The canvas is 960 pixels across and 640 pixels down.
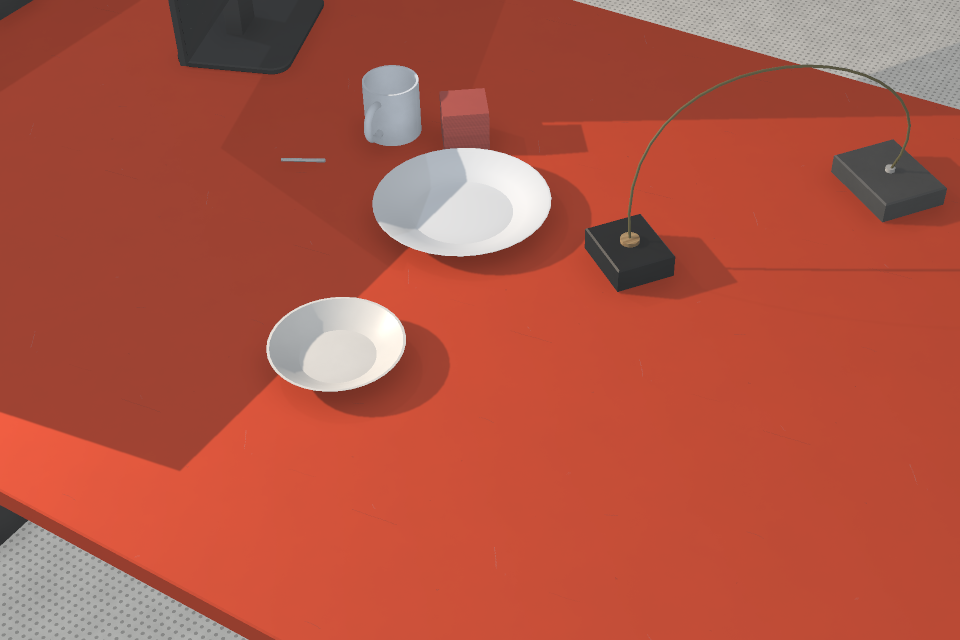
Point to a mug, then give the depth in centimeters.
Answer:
(391,105), 189.6 centimeters

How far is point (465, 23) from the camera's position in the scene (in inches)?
85.53

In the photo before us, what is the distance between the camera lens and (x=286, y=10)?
7.196ft

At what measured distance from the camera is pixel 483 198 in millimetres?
1842

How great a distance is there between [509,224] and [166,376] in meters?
0.46

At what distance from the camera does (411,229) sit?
1.79 meters

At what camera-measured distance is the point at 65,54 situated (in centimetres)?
213.2

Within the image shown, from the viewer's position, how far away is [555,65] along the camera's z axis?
2.08 metres

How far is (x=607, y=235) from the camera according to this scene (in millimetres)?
1734

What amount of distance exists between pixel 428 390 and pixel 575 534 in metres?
0.26

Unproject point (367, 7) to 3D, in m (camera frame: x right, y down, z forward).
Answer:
(-0.172, -0.476, 2.214)

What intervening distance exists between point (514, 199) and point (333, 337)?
327 mm

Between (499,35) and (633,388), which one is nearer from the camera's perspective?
(633,388)

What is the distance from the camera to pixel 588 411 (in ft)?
5.12

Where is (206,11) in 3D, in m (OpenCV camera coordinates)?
(-0.370, -0.417, 1.963)

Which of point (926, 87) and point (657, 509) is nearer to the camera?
point (657, 509)

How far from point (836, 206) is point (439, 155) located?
1.668 feet

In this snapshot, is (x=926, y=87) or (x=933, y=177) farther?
(x=926, y=87)
